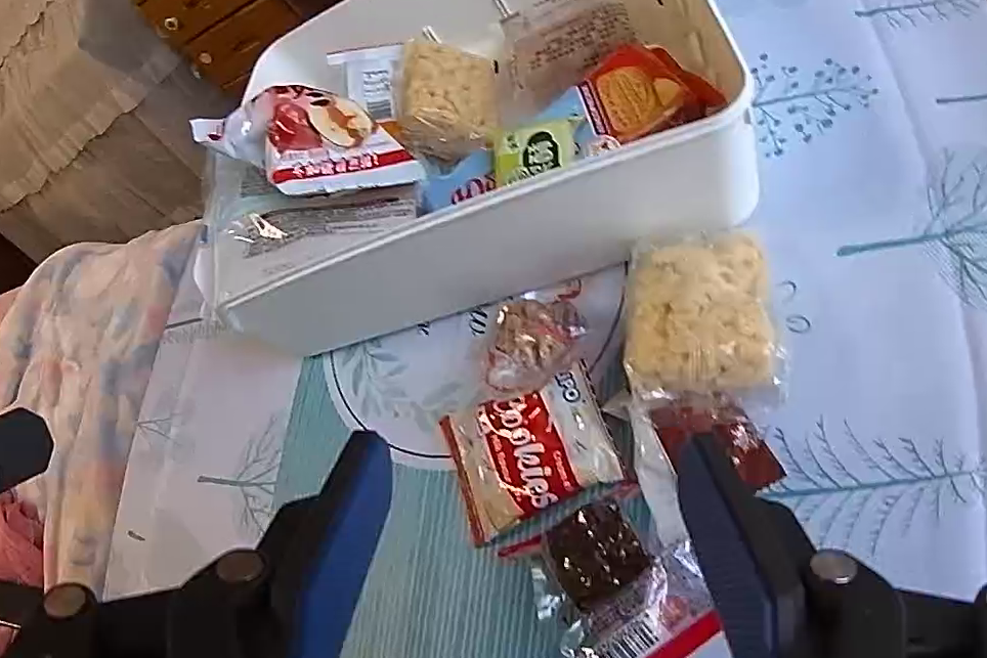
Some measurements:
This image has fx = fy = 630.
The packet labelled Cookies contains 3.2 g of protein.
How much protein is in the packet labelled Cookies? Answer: 3.2 g
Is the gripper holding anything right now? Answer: No, its jaws are open and not gripping anything.
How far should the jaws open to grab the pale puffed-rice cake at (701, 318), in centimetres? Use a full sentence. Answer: The estimated width of the pale puffed-rice cake at (701, 318) is 6.0 cm.
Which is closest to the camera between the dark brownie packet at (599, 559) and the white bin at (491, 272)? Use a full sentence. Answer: Looking at the dark brownie packet at (599, 559) and the white bin at (491, 272), what sits nearer the lens is the dark brownie packet.
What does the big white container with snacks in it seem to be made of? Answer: Hard plastic
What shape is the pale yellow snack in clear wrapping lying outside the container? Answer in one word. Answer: Square
